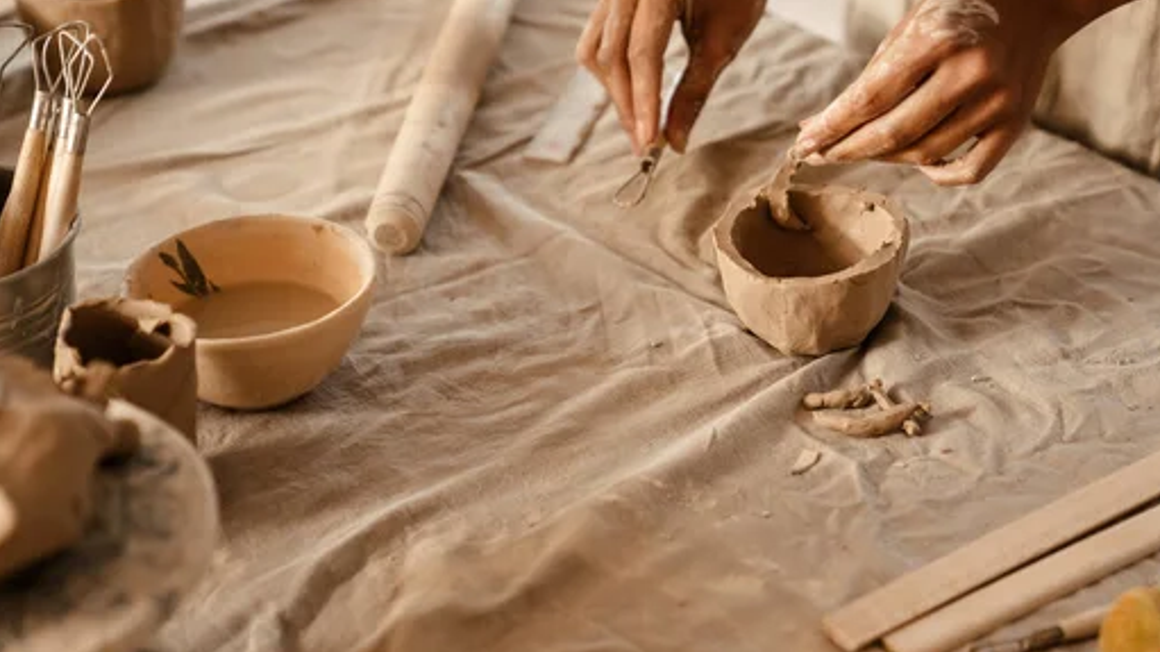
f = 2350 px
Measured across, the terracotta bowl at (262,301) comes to 0.13 m.
